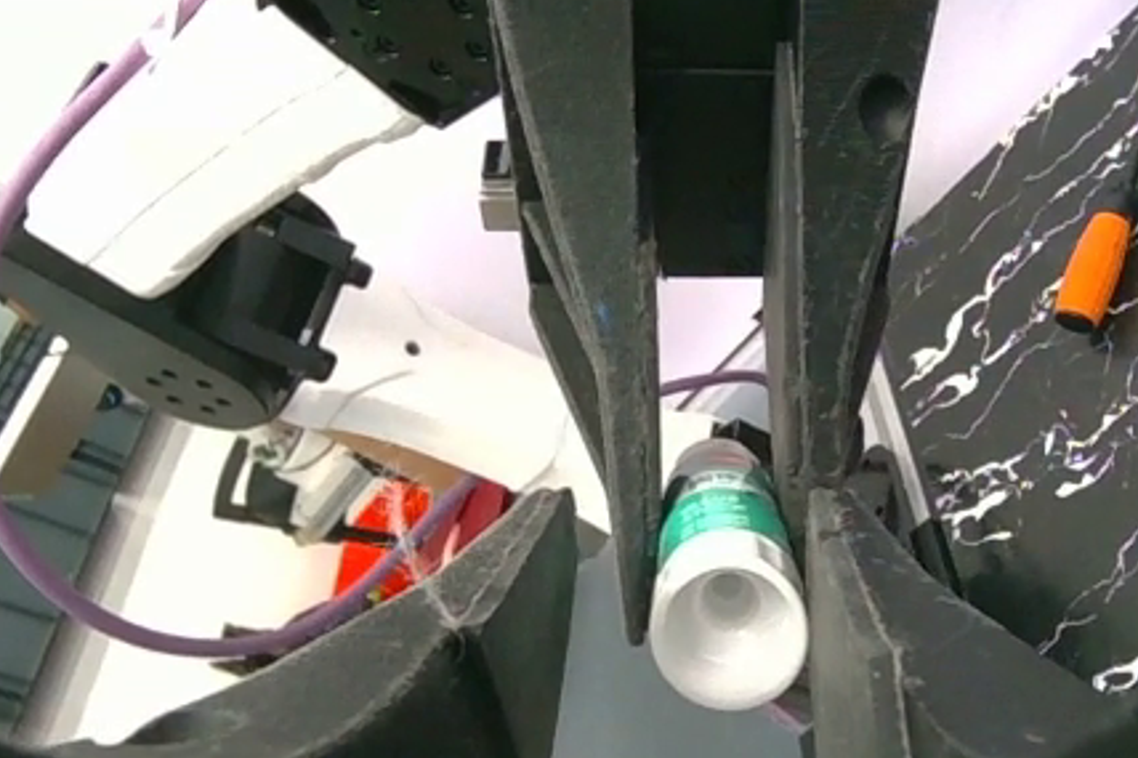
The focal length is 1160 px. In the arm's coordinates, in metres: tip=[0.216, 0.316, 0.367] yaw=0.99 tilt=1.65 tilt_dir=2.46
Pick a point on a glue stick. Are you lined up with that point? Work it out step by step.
Glue stick: at (729, 589)
Going straight down, the gripper lands: right of the picture
Gap right in the picture: about 0.003 m
Gap up in the picture: about -0.011 m
Picture right, in the arm's axes = (cos(yaw), sin(yaw)) = (cos(0.99), sin(0.99)) = (0.549, 0.836)
Picture up, in the arm's axes = (-sin(yaw), cos(yaw)) = (-0.836, 0.549)
Move = gap right * picture right + gap up * picture up = 0.003 * (0.549, 0.836) + (-0.011) * (-0.836, 0.549) = (0.011, -0.004) m
Goal = tip + move = (0.216, 0.316) + (0.011, -0.004) = (0.227, 0.312) m
Length of the move = sqrt(0.011^2 + (-0.004)^2) = 0.012 m
Lined up (within 0.02 m)? 0.012 < 0.02, so yes
